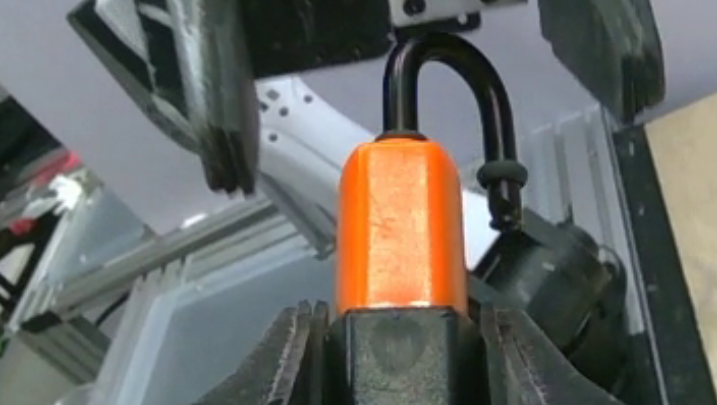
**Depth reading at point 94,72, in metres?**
about 1.016 m

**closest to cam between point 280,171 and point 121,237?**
point 280,171

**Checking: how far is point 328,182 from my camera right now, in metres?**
about 0.567 m

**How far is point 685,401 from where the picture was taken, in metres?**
about 0.562 m

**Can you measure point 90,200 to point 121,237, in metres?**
about 0.197 m

